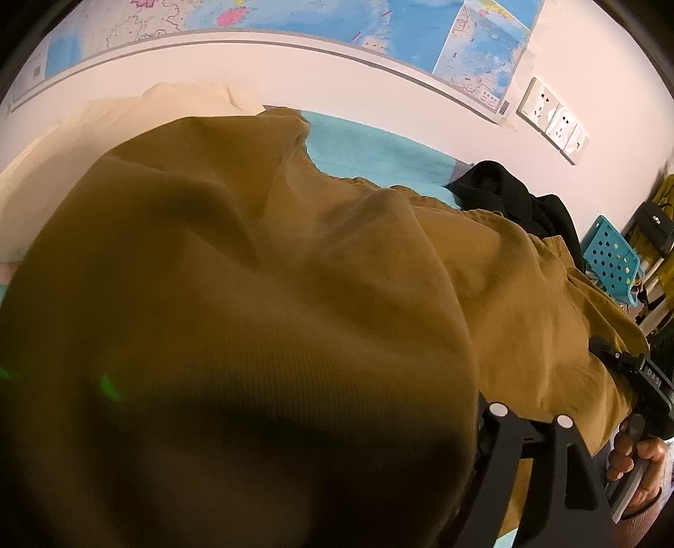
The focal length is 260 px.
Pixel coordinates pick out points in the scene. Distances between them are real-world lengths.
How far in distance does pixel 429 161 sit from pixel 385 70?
143 mm

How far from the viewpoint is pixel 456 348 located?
7.0 cm

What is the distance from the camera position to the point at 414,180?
1.055 feet

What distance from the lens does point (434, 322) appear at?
0.239 ft

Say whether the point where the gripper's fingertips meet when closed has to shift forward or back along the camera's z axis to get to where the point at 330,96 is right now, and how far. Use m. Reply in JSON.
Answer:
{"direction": "forward", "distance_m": 0.124}

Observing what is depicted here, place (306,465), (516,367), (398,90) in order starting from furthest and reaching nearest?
(398,90) > (516,367) > (306,465)

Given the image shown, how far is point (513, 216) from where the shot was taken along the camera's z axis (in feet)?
0.930

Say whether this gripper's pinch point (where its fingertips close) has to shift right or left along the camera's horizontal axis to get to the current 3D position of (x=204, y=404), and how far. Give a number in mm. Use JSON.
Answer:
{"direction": "left", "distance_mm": 29}

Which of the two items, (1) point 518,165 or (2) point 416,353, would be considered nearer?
(2) point 416,353

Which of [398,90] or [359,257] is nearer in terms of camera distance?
[359,257]

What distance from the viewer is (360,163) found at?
300 millimetres

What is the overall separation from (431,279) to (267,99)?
11.91 inches

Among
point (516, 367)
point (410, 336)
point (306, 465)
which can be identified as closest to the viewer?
point (306, 465)

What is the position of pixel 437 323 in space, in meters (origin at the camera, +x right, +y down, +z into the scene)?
(0.030, 0.011, 0.073)

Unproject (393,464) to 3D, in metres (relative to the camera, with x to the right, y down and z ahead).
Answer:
(0.013, 0.043, 0.050)

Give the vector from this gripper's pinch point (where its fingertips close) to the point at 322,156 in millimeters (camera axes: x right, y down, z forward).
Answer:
(-19, -193, 157)

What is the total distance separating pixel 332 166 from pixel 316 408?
297 mm

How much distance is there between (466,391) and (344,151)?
0.992 ft

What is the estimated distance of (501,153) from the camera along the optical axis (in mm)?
321

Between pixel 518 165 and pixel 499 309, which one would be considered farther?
pixel 518 165

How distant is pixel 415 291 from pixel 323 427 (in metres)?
0.049

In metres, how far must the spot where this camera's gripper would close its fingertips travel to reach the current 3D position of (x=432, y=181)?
0.307

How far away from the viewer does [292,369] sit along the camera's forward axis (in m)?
0.055

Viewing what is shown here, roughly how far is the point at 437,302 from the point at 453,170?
34.0 centimetres

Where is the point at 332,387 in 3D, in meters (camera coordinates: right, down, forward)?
(-0.001, 0.023, 0.055)

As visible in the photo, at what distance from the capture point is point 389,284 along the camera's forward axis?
0.080m

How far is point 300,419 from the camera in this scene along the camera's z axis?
50 mm
